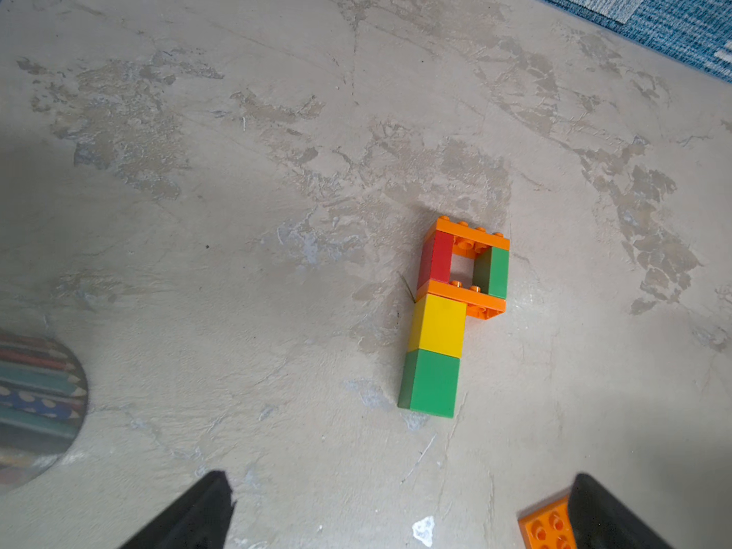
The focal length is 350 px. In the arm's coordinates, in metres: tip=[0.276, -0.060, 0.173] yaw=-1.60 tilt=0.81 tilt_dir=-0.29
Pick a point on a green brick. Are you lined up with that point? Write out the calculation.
Green brick: at (430, 378)
Spot straight below the gripper: (342, 445)
Offset right in the image ~ 0.054 m
Offset up in the image ~ 0.041 m
Image right, in the arm's axes = (cos(yaw), sin(yaw)) = (cos(-1.60), sin(-1.60)) = (-0.029, -1.000)
Image up, in the arm's axes = (-sin(yaw), cos(yaw)) = (1.000, -0.029)
Move = offset right * image right + offset up * image up = 0.054 * (-0.029, -1.000) + 0.041 * (1.000, -0.029) = (0.039, -0.055) m
Goal = tip + move = (0.276, -0.060) + (0.039, -0.055) = (0.315, -0.115) m
Length of the move = sqrt(0.039**2 + (-0.055)**2) = 0.067 m
Lined up (within 0.02 m)? 0.067 >= 0.02, so no
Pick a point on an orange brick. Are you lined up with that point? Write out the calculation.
Orange brick: at (547, 533)
Spot straight below the gripper: (342, 445)
Offset right in the image ~ 0.148 m
Offset up in the image ~ -0.058 m
Image right, in the arm's axes = (cos(yaw), sin(yaw)) = (cos(-1.60), sin(-1.60)) = (-0.029, -1.000)
Image up, in the arm's axes = (-sin(yaw), cos(yaw)) = (1.000, -0.029)
Move = offset right * image right + offset up * image up = 0.148 * (-0.029, -1.000) + (-0.058) * (1.000, -0.029) = (-0.062, -0.146) m
Goal = tip + move = (0.276, -0.060) + (-0.062, -0.146) = (0.214, -0.206) m
Length of the move = sqrt((-0.062)**2 + (-0.146)**2) = 0.159 m
Lined up (within 0.02 m)? 0.159 >= 0.02, so no
